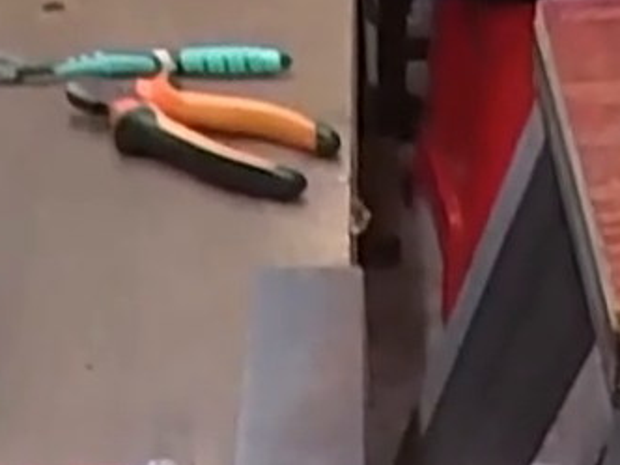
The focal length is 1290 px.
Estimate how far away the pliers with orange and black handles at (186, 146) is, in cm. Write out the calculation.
Edges: (67, 84), (332, 158)
Actual size ≈ 14.4 cm
Apparent size = √((332 - 67)² + (158 - 84)²) = 275 px
Depth = focal length · actual size / apparent size = 1290 · 14.4 / 275 = 67.5 cm
